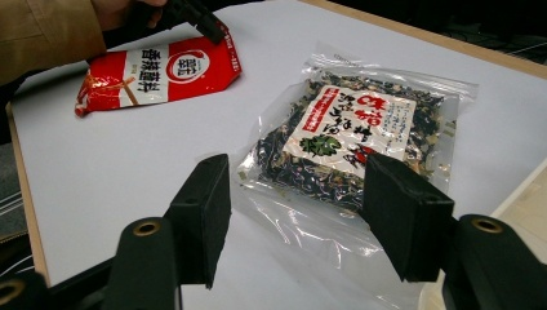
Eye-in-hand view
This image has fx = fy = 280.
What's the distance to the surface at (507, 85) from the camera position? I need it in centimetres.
31.6 cm

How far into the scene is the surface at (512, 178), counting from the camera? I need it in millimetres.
232 mm

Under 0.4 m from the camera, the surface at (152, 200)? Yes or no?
yes

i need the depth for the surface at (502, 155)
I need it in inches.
9.8 in

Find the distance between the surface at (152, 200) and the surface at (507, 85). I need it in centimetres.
39.8 cm

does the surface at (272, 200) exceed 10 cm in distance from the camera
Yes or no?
yes

